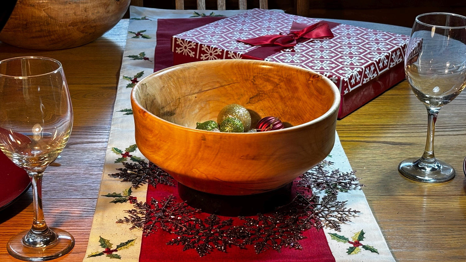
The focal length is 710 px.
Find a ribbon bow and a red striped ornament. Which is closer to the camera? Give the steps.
Ribbon bow: at (292, 35), depth: about 119.1 cm
Red striped ornament: at (269, 124), depth: about 83.0 cm
Comparison: 83.0 < 119.1
Answer: red striped ornament
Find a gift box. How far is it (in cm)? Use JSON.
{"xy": [323, 55], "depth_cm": 111.5}
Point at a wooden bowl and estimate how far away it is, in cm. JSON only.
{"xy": [227, 150], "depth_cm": 69.8}
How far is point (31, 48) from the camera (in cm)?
131.9
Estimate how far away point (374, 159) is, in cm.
92.1
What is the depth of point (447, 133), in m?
0.994
